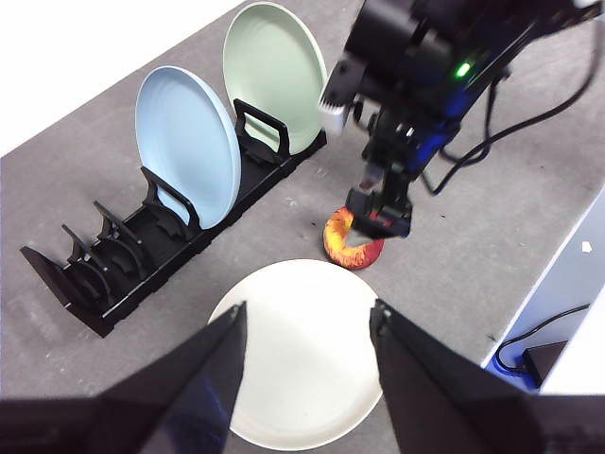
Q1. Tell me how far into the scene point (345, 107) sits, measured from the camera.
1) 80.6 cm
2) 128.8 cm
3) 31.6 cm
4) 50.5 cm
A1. 3

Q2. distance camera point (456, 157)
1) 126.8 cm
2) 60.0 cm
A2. 2

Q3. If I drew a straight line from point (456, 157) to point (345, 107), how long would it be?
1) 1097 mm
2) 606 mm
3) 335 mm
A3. 3

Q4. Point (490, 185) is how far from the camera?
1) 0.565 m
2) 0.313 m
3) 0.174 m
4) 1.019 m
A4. 1

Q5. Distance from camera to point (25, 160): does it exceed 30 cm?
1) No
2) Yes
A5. 2

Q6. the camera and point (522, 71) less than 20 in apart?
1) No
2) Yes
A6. 1

